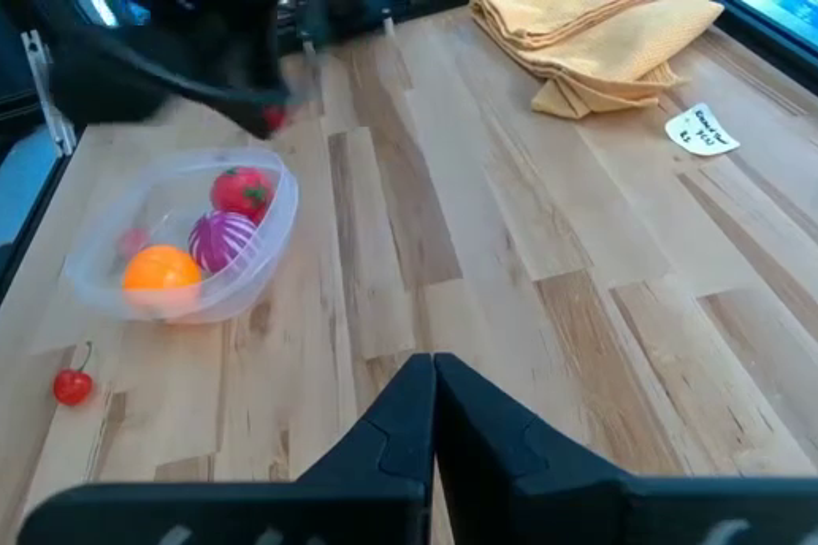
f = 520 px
In terms of the image's left and right, which way does the red fruit near x=243, y=187 go to reach the white tag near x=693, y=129?
=> right
Can you tell me whether moving the gripper 20 centimeters forward would bring its fingertips beyond the white tag?
=> no
Is it true that advancing the gripper 14 centimeters would make its fingertips undershoot the red fruit near x=243, y=187?
=> yes
